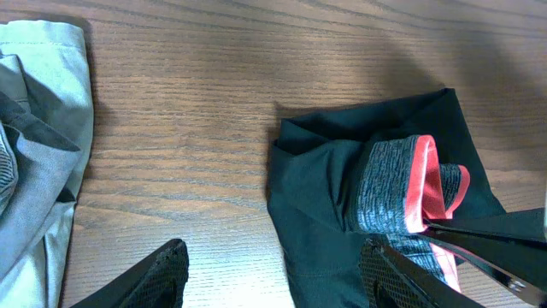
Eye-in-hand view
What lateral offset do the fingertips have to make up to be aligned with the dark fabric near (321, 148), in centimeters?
right 4.1
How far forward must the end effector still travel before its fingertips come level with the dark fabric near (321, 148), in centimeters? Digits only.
15.1
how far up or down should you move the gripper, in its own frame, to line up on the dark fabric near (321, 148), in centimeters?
down 3.1
